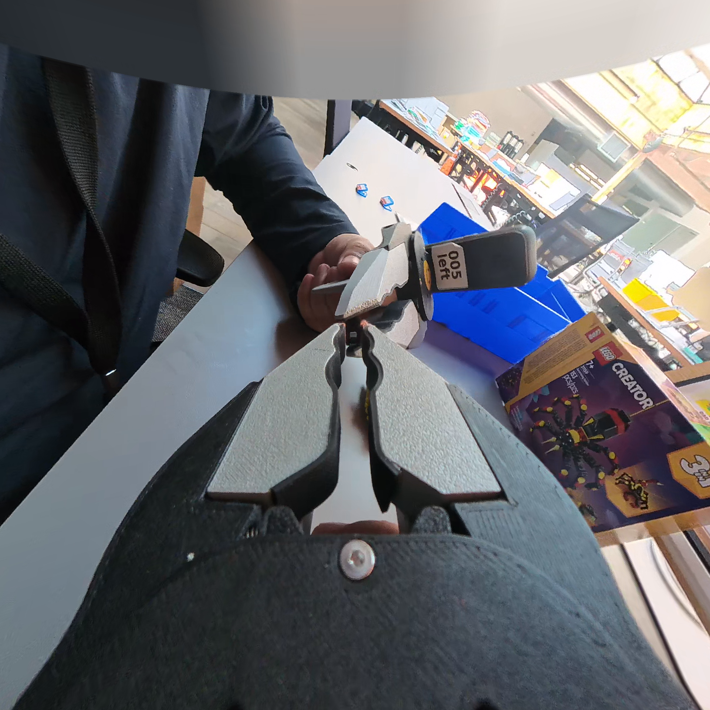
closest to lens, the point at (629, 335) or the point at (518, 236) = the point at (518, 236)
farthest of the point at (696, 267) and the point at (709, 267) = the point at (696, 267)
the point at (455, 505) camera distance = 0.06m
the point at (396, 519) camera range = 0.22m
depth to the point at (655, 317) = 1.77m
